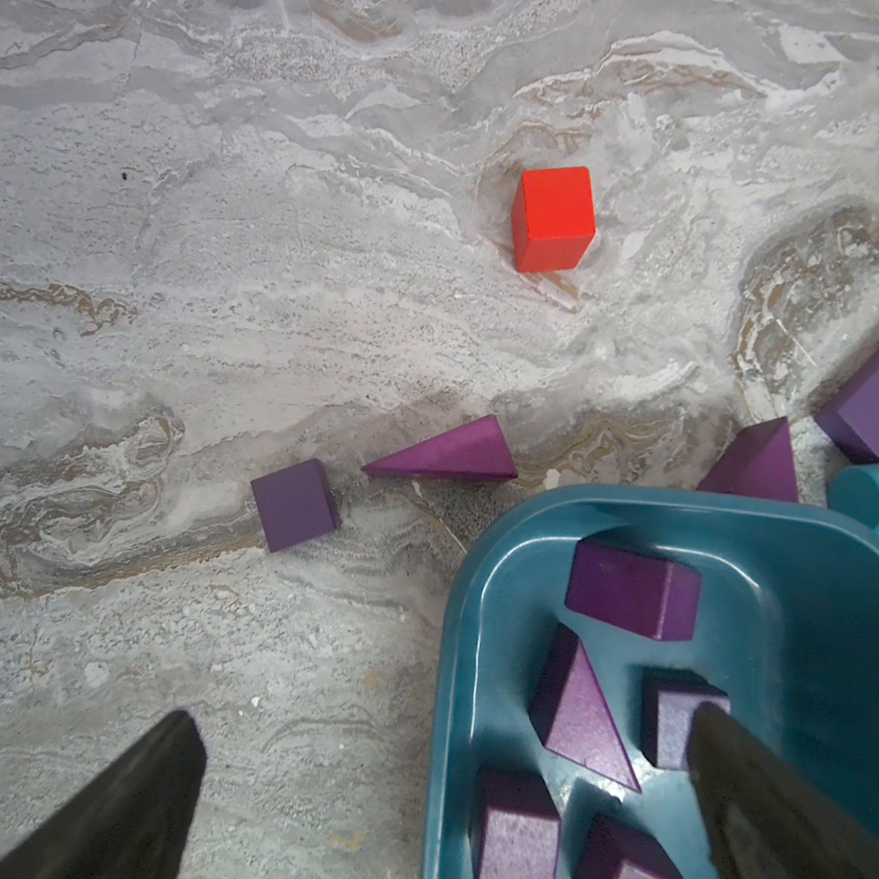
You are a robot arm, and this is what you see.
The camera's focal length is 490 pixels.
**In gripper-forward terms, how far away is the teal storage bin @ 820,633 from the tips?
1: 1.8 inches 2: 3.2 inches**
2

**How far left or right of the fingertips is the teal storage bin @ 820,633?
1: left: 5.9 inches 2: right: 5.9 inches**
2

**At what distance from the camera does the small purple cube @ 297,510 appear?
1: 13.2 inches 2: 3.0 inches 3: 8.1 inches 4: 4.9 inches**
3

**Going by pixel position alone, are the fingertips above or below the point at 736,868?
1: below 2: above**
2

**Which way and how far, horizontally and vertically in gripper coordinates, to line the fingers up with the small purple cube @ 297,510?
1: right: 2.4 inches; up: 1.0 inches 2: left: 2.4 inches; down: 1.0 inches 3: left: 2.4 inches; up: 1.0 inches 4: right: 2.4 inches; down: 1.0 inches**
2

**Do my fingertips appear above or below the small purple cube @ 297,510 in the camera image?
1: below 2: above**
1

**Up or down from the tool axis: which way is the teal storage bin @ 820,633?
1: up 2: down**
2

